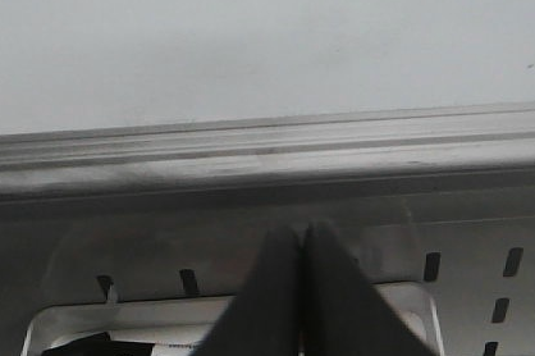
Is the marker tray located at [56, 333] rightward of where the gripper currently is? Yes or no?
No
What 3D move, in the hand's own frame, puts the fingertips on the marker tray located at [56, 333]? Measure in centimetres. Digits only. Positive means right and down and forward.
(-12.5, 15.5, 16.6)
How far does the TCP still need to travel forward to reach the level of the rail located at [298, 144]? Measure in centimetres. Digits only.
7.9
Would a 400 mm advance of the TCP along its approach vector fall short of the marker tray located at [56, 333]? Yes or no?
No
